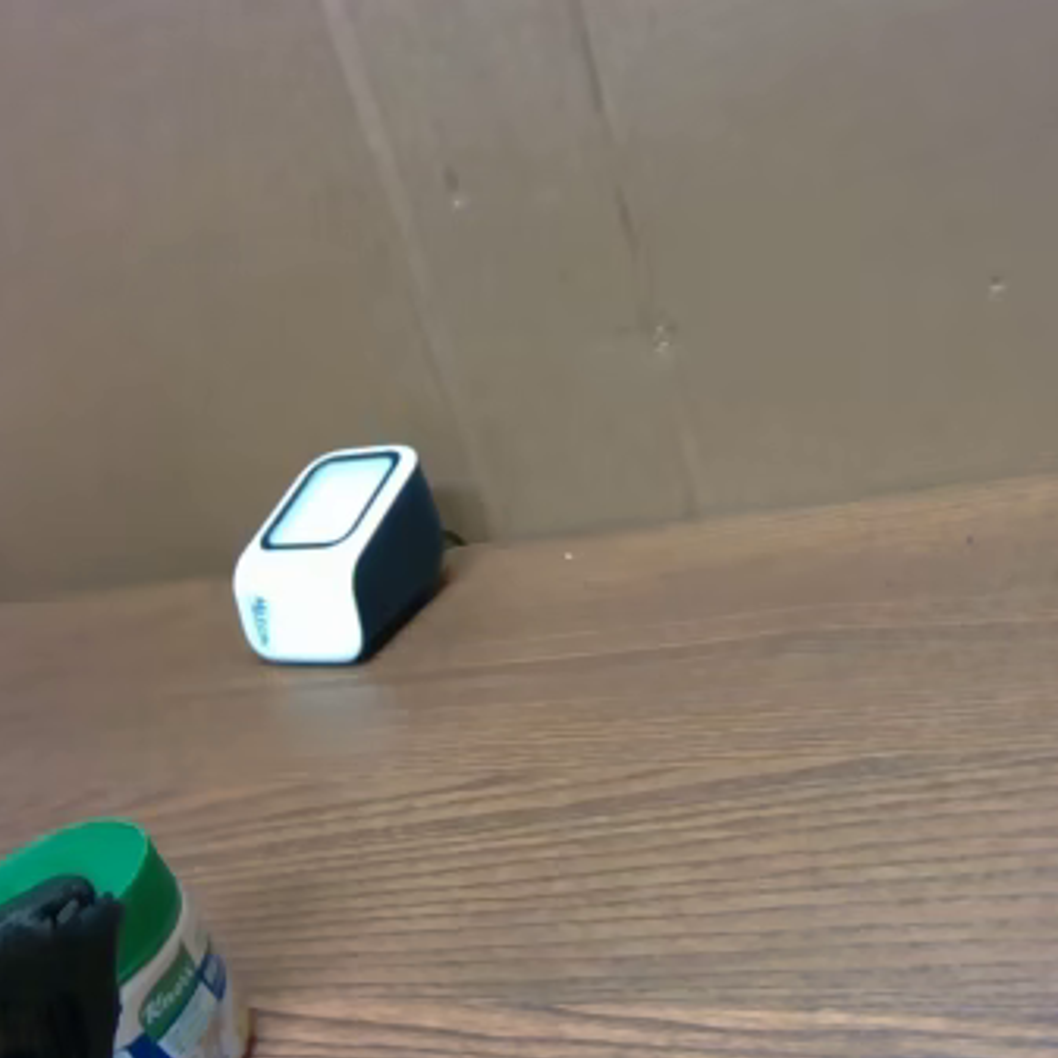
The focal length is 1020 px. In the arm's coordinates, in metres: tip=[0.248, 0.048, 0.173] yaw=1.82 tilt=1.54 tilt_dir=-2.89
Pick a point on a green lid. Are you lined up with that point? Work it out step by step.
Green lid: pixel (98, 849)
Where the gripper would land if it went straight down: below the picture
Error right in the picture ≈ -0.202 m
Error up in the picture ≈ 0.172 m
Picture right, in the arm's axes = (cos(yaw), sin(yaw)) = (cos(1.82), sin(1.82)) = (-0.247, 0.969)
Picture up, in the arm's axes = (-sin(yaw), cos(yaw)) = (-0.969, -0.247)
Move = error right · picture right + error up · picture up = -0.202 · (-0.247, 0.969) + 0.172 · (-0.969, -0.247) = (-0.117, -0.238) m
Goal = tip + move = (0.248, 0.048) + (-0.117, -0.238) = (0.131, -0.190) m
Distance to move = √((-0.117)² + (-0.238)²) = 0.265 m
Lined up (within 0.02 m)? 0.265 ≥ 0.02, so no
